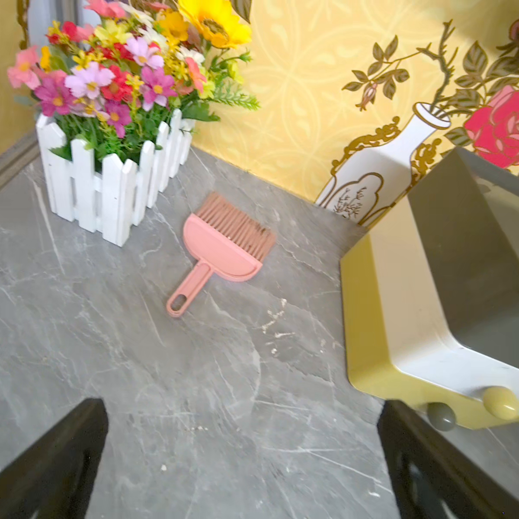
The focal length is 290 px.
Euclidean distance, fingertips → the yellowish knob at (501, 402)?
(A) 32.1cm
(B) 9.0cm
(C) 13.7cm
(D) 21.0cm

A

How far left or right of the fingertips is the pink brush at (228, 240) in centimeters?

Left: 1.4cm

Project the fingertip-to-pink brush at (228, 240) vector onto the approach axis: how long is it?
(A) 7.2cm
(B) 30.6cm
(C) 14.9cm
(D) 3.5cm

B

